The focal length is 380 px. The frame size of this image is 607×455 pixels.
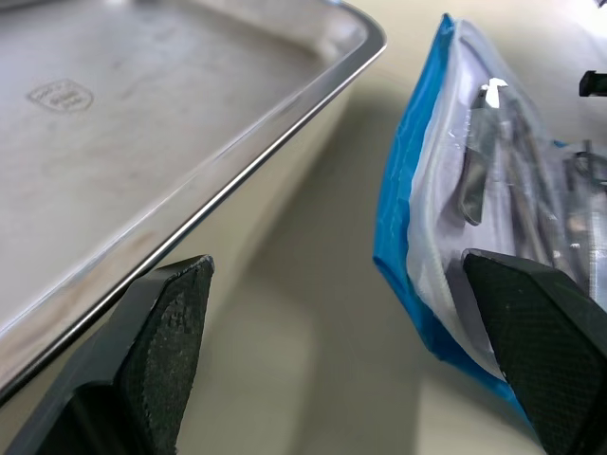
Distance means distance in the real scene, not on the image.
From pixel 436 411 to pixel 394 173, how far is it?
6.5cm

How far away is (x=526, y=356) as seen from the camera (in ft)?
0.244

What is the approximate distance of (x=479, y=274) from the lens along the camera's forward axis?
0.306 feet

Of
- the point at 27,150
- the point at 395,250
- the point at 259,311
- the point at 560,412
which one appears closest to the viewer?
the point at 560,412

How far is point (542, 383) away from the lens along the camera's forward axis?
70mm

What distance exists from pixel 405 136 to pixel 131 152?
106 millimetres

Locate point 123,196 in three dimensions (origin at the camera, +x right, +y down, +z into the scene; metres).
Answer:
(-0.064, -0.011, 0.131)

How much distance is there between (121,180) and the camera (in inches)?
5.37

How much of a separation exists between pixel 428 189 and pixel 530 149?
66 mm

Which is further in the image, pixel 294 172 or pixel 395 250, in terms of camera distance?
pixel 294 172

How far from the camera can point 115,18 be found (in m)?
0.224

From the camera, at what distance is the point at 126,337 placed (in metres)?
0.061

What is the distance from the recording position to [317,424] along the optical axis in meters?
0.092

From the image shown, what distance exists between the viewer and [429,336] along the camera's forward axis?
0.281 ft

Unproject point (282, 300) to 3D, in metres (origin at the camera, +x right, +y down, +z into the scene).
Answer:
(-0.007, 0.021, 0.112)

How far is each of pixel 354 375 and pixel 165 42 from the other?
20.8 centimetres

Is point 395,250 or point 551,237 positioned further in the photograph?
point 551,237

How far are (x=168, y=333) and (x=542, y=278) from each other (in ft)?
0.242

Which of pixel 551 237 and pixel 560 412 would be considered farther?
pixel 551 237

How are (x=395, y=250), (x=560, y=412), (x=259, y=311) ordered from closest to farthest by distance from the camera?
(x=560, y=412) → (x=395, y=250) → (x=259, y=311)

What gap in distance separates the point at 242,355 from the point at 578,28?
1.499 ft

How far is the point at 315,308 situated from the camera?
0.368ft

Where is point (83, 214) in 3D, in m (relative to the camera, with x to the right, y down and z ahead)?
(-0.073, -0.005, 0.123)
